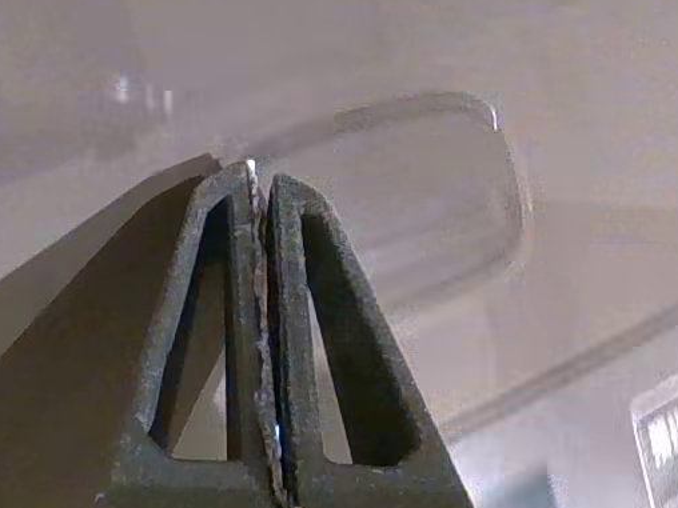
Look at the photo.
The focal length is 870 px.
camera to pixel 86,100 distance pls
Answer:
14.4 centimetres
How far is the oblong release button near 418,198 from where the picture was taken?
Answer:
18.0 centimetres
What is the true 3D distance from pixel 254,52 to the oblong release button near 418,198?
Answer:
4.4 centimetres
Which of the two, pixel 358,208 or pixel 583,111, is further from the camera?
Answer:
pixel 583,111
Quick one: depth of pixel 458,231?
Answer:
18.5 centimetres
